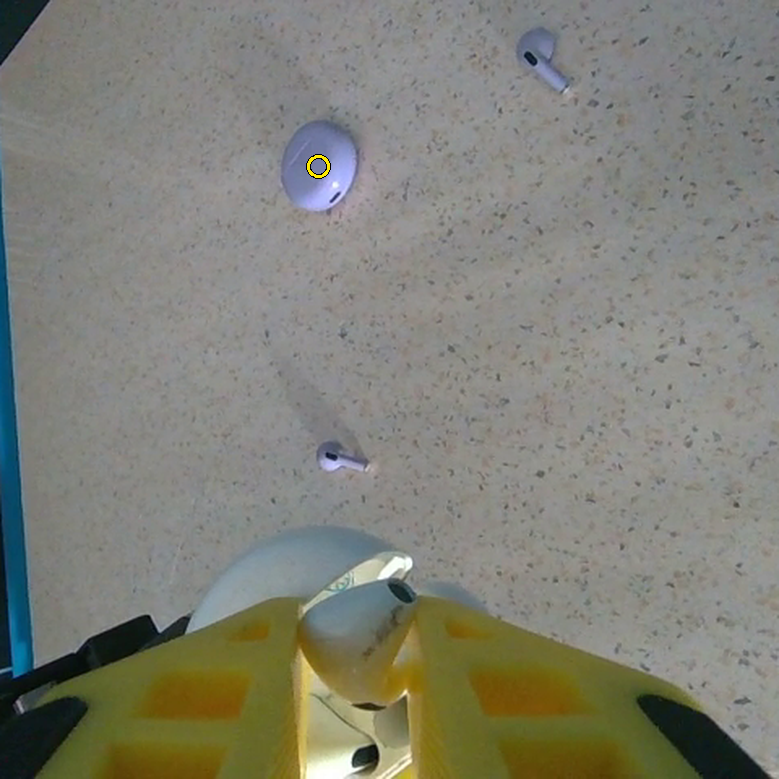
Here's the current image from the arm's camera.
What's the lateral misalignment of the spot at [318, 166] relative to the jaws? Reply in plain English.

Estimate: 1.9 cm to the left.

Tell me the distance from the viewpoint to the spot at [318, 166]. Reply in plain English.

It's roughly 35.0 cm from the lens.

